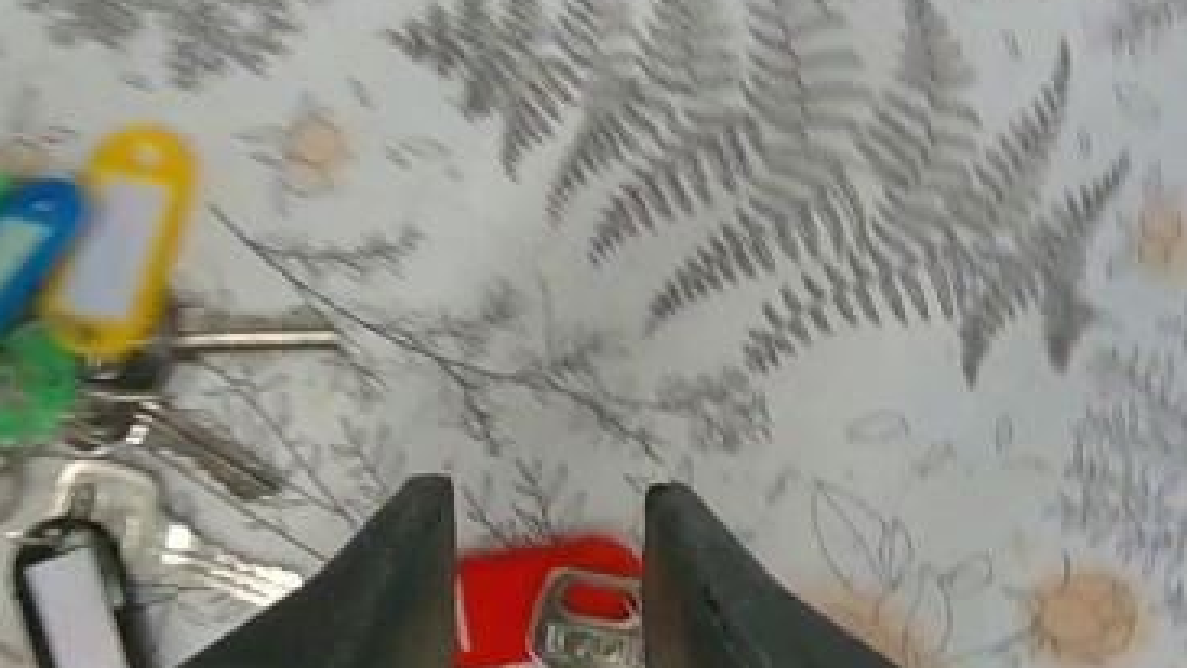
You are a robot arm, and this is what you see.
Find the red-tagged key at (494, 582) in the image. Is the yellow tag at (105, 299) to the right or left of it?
left
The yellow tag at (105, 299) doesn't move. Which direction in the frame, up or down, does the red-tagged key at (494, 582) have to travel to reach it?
up
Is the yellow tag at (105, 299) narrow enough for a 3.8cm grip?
yes
